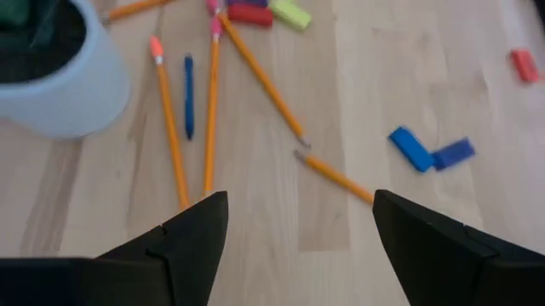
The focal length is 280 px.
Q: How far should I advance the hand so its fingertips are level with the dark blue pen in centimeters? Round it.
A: 16 cm.
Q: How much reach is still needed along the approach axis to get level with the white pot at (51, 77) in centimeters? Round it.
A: Still 9 cm.
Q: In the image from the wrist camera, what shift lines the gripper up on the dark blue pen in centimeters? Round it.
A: Approximately 9 cm to the left and 2 cm up.
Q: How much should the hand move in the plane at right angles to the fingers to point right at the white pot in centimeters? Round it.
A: Needs 16 cm to the left and 4 cm up to point at the white pot.
